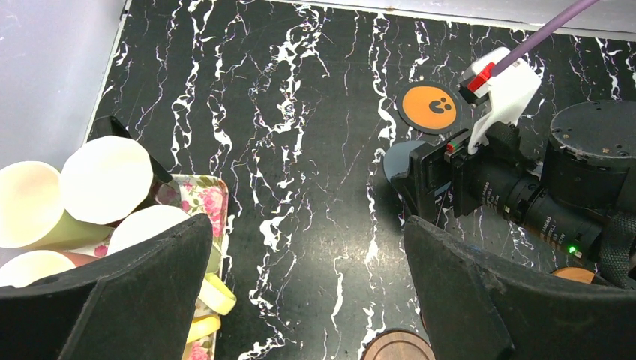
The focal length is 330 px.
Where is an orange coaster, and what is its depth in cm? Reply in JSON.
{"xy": [427, 101], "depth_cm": 45.1}
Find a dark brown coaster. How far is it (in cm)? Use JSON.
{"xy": [398, 344], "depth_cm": 36.0}
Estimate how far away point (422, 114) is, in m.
0.45
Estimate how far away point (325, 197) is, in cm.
41.0
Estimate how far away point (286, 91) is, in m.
0.45
